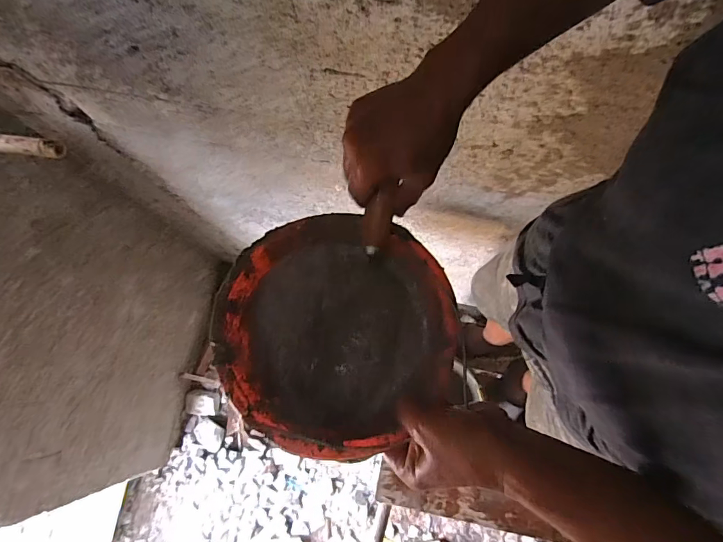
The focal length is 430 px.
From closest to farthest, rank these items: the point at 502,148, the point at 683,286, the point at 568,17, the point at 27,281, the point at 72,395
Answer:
the point at 683,286, the point at 568,17, the point at 502,148, the point at 27,281, the point at 72,395

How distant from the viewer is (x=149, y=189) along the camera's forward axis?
202.7cm

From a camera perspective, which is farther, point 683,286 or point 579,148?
point 579,148

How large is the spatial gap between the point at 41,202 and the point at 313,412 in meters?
1.727

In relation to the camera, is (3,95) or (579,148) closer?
(579,148)

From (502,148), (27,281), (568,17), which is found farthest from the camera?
(27,281)

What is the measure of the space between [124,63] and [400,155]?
3.245 ft

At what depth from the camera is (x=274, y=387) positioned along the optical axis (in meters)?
0.474

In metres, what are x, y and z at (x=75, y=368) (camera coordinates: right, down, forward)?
(-1.241, 0.425, 1.940)

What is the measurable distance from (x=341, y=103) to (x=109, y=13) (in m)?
0.501

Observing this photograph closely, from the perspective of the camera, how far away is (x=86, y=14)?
921 millimetres

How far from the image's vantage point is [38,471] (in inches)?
72.17

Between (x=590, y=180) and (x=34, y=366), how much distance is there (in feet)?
6.798

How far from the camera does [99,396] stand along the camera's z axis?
2.079 m

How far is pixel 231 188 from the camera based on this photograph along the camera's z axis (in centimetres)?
174.3

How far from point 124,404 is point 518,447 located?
103.79 inches

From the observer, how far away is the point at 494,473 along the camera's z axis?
1.065 feet

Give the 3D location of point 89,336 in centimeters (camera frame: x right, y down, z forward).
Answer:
(-124.0, 29.7, 203.6)

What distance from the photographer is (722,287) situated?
0.207 metres

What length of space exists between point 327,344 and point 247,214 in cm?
165.5

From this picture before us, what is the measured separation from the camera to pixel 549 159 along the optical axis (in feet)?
3.533

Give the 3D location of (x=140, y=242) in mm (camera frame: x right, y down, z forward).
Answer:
(-1114, -144, 2238)

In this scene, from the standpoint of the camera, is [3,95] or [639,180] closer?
[639,180]
